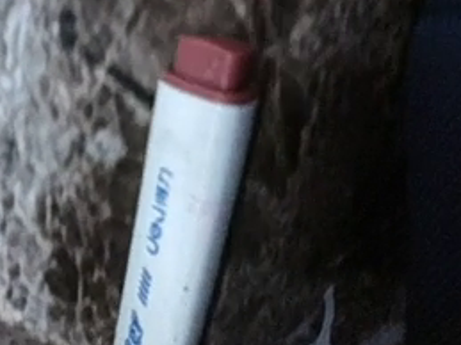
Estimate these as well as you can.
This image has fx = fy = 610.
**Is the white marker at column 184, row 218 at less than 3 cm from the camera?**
Nope

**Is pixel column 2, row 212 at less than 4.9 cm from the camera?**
Nope

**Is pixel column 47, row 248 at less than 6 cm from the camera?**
Nope

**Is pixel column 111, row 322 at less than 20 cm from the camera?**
Yep

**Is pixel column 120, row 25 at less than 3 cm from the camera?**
Nope

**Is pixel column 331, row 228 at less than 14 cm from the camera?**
Yep

